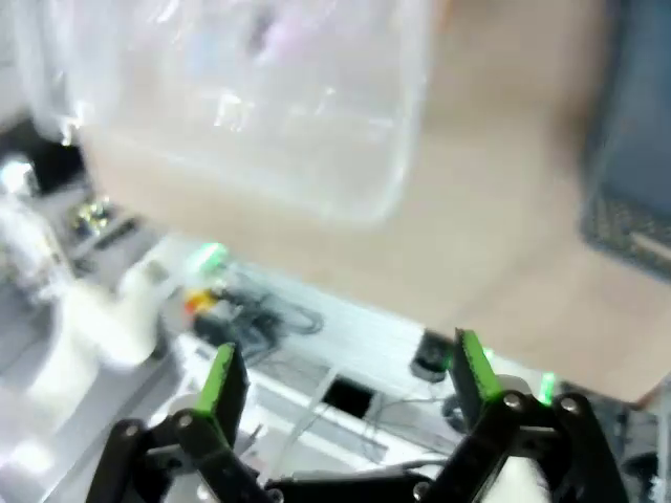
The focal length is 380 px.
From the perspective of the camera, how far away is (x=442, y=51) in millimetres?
333

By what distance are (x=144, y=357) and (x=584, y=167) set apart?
824 mm

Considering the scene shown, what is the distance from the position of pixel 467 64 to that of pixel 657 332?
435mm

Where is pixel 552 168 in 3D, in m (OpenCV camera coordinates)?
(0.230, -0.097, 0.352)

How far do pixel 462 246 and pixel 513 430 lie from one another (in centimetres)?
40.2

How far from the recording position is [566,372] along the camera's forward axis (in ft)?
1.65

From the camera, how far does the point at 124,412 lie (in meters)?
2.98

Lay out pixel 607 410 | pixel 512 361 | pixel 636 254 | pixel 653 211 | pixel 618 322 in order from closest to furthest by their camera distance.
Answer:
1. pixel 636 254
2. pixel 653 211
3. pixel 618 322
4. pixel 512 361
5. pixel 607 410

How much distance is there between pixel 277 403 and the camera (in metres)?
1.10

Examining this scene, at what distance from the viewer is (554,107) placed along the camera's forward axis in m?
0.31

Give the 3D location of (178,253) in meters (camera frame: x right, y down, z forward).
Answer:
(-0.373, -0.014, 0.856)

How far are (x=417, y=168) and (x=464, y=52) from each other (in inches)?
5.78

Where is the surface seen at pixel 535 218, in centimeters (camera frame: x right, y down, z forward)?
(23.0, -4.7, 39.6)

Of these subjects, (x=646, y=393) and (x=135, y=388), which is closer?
(x=646, y=393)

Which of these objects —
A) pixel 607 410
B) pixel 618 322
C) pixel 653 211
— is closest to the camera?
pixel 653 211

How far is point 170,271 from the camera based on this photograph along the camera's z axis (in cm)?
82.6

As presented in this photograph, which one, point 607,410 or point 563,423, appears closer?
point 563,423

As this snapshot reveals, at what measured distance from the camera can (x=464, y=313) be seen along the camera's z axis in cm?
53.1

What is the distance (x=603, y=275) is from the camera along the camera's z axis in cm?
38.8

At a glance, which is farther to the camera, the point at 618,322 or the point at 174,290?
the point at 174,290

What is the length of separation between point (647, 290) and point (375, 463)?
946 mm

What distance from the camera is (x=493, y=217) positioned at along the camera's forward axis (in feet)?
1.38

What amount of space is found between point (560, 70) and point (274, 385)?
1050mm
